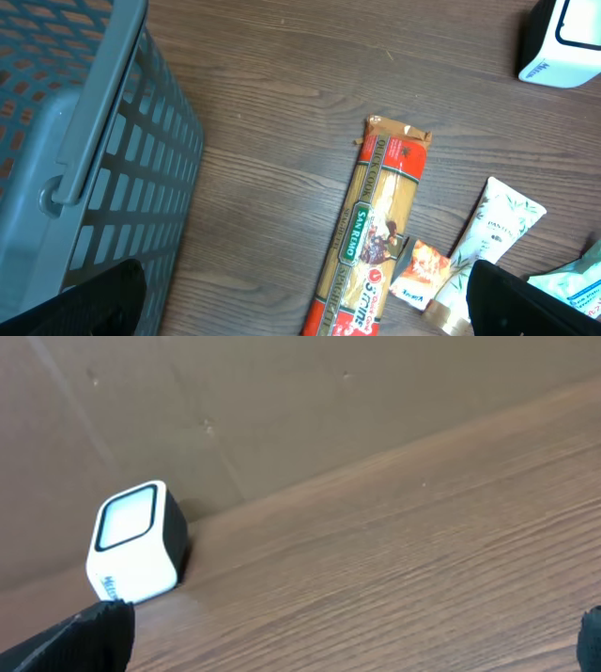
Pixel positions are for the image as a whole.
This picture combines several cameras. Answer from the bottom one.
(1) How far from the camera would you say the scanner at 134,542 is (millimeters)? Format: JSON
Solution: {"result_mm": 507}
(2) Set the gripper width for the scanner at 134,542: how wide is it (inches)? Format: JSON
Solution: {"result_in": 4.8}
